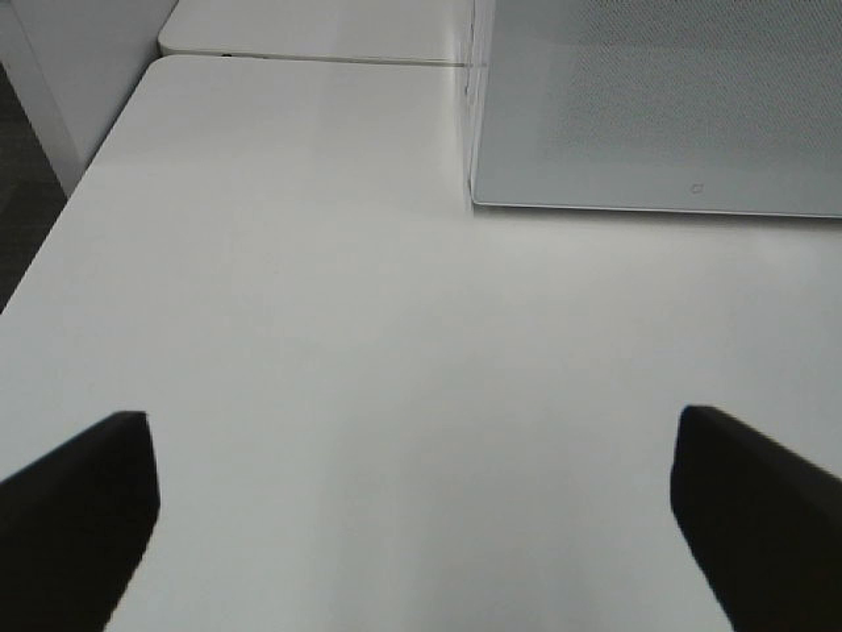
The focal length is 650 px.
Query: whats the distance to the microwave near x=659, y=105 from the gripper fingers
Result: approx. 408 millimetres
